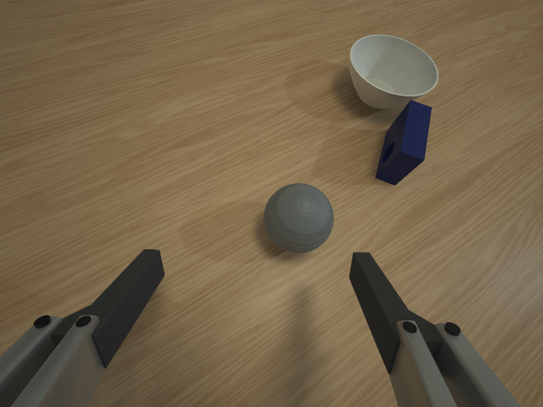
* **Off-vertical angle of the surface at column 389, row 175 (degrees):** 0
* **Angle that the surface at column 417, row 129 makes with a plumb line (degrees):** 90
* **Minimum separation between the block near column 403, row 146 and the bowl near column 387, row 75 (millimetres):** 9
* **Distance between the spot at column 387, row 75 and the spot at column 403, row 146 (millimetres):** 154
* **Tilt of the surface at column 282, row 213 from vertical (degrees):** 53
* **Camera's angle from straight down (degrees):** 25
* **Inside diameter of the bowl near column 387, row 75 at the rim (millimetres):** 98
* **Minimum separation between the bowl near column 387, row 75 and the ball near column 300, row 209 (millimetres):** 139
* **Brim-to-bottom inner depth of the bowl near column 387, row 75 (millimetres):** 40
